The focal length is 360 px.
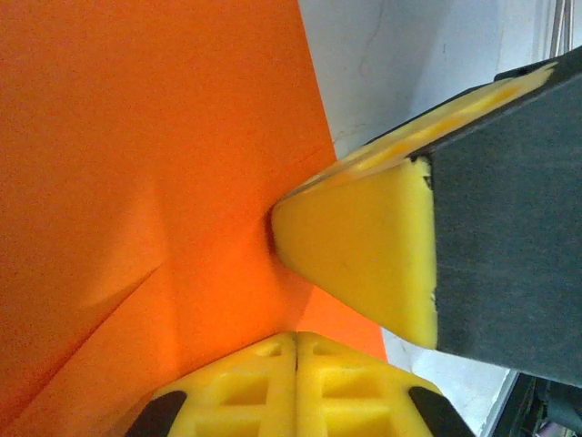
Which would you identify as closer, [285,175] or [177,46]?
[177,46]

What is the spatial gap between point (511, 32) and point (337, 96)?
153 millimetres

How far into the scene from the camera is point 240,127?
0.254 feet

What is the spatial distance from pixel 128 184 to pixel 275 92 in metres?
0.04

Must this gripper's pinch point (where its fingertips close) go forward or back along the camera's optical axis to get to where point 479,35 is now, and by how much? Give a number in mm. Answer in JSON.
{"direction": "forward", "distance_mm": 67}

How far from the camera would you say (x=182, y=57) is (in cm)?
6.7

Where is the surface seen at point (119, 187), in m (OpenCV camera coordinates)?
(-0.030, -0.005, 0.062)

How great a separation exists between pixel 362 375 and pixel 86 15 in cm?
7.9

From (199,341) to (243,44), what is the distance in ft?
0.21

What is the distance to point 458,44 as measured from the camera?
14.7 centimetres

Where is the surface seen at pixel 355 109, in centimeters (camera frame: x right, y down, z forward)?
(1.9, -3.2, 10.4)

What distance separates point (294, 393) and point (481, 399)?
0.23 metres

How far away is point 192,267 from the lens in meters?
0.07

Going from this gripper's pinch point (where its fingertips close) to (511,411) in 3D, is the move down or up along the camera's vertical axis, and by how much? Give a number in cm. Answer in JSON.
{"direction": "down", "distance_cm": 12.0}

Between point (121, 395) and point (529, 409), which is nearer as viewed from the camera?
point (121, 395)

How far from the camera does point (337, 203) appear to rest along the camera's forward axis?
0.07 m

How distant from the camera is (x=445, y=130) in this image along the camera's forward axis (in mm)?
63

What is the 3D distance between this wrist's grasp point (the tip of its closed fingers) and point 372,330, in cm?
4.3

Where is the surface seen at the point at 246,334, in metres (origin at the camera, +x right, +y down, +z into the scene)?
(-0.011, 0.028, 0.086)

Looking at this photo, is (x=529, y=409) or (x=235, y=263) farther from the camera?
(x=529, y=409)

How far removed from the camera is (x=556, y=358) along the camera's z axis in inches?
2.39

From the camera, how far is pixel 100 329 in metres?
0.06

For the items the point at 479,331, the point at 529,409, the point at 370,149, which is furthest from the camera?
the point at 529,409

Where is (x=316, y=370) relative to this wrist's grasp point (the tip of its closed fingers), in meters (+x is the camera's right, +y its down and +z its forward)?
(0.003, -0.005, -0.023)

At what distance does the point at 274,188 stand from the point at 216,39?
0.03 meters

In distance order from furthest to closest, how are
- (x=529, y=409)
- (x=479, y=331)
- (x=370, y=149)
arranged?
(x=529, y=409)
(x=370, y=149)
(x=479, y=331)

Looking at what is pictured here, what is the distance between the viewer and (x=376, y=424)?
60 mm
